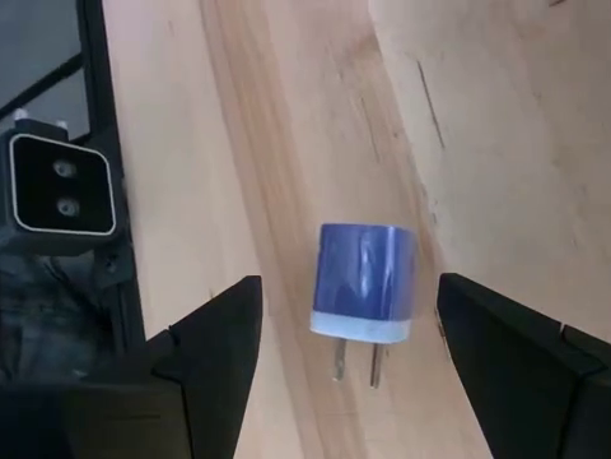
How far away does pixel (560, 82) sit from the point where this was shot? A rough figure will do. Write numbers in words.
thirteen centimetres
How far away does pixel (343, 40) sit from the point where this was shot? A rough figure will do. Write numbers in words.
seventeen centimetres
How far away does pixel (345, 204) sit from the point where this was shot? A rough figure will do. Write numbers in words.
sixteen centimetres
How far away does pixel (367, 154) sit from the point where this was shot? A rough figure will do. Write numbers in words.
sixteen centimetres
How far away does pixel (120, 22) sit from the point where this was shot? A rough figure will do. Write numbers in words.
twenty-three centimetres
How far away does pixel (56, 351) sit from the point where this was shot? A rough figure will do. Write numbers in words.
fifty centimetres
